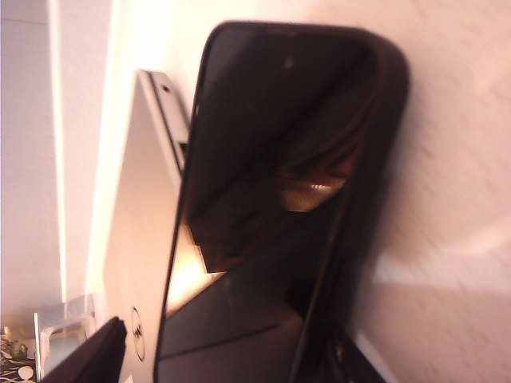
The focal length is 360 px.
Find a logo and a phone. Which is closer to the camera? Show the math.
Logo: at (137, 331), depth ≈ 23.7 cm
Phone: at (299, 105), depth ≈ 8.6 cm
Compare the depths: 8.6 < 23.7
Answer: phone
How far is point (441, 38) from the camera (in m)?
0.069
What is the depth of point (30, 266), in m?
0.770
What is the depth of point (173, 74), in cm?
19.3
